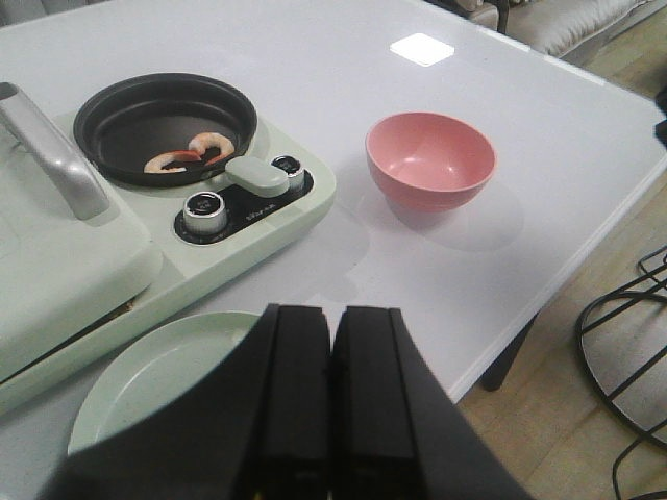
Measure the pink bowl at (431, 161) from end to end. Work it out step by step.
Physical size ≈ 13.2 cm
Opposite edges: (368, 161), (495, 161)
Size in pixels = 495 - 368 = 127 px
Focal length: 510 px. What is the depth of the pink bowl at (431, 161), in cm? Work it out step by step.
Depth = focal length × physical size / size in pixels = 510 × 13.2 / 127 = 53.0 cm
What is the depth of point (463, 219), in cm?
54.4
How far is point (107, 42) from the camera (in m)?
0.736
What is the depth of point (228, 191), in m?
0.452
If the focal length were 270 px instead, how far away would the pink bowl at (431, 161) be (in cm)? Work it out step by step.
Depth = focal length × physical size / size in pixels = 270 × 13.2 / 127 = 28.1 cm
